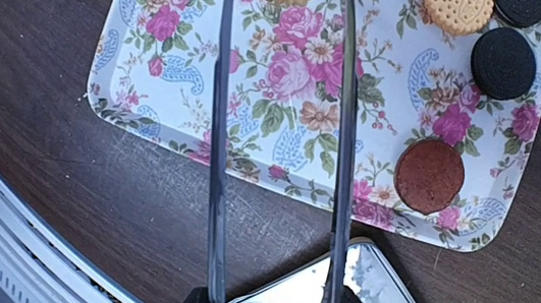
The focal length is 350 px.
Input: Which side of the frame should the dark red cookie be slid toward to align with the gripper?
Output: left
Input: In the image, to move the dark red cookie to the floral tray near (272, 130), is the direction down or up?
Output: up
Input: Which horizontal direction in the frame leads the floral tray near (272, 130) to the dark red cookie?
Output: right
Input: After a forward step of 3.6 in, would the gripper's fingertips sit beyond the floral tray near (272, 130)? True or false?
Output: false
